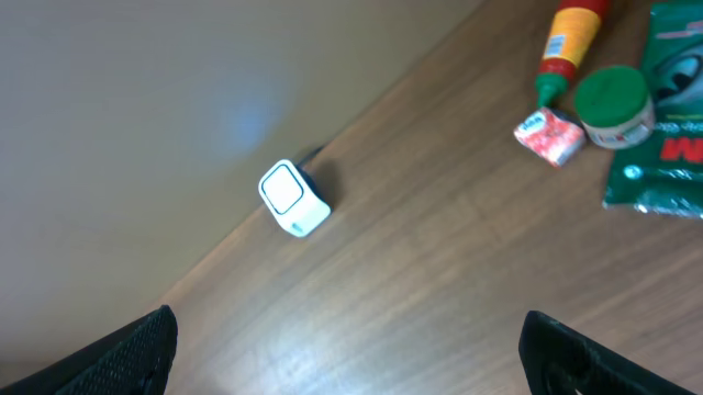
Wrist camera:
camera to the sauce bottle distance pls
(A) 48.4 cm (B) 215.5 cm (C) 23.0 cm (D) 102.2 cm
=> (A)
So how long's the jar?
(A) 20.5 cm (B) 9.9 cm (C) 87.4 cm (D) 42.3 cm
=> (B)
The sauce bottle at (579, 17) from the jar at (613, 98), distance?
(A) 31.9 cm (B) 16.9 cm
=> (B)
